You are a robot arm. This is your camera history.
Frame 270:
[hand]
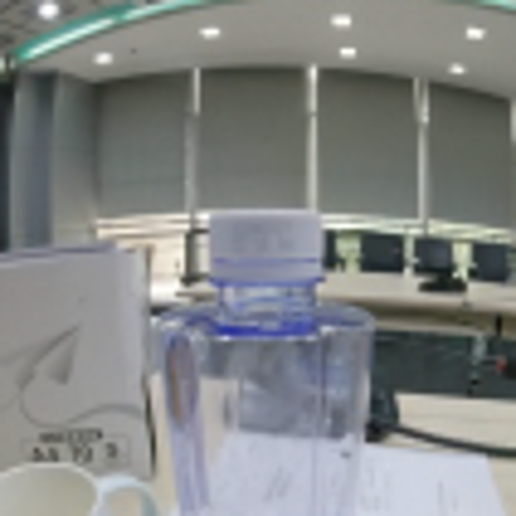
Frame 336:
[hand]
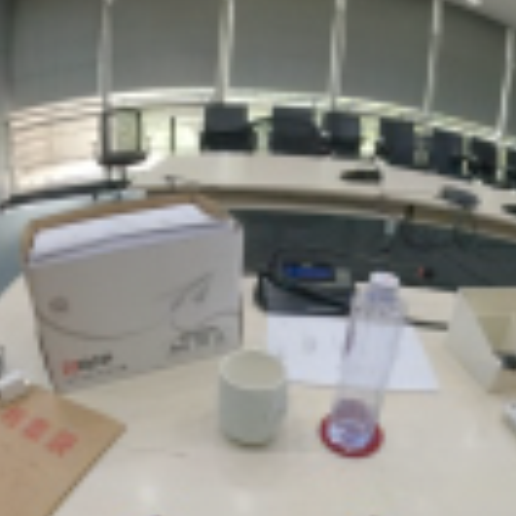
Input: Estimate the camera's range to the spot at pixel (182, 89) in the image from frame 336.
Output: 4.83 m
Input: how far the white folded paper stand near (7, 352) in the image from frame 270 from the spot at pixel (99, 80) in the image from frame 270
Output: 5.67 m
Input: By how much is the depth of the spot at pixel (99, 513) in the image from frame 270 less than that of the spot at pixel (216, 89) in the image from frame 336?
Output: 4.72 m
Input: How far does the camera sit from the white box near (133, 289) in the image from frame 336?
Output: 0.58 m
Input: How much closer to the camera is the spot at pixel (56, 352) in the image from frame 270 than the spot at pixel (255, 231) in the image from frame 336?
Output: 2.13 m
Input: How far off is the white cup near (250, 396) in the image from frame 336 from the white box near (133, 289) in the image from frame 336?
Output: 0.23 m
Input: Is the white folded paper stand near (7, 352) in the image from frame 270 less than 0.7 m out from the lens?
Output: yes
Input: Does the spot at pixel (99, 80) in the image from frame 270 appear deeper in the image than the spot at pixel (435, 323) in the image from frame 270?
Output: yes
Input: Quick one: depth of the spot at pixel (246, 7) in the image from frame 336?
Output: 4.55 m
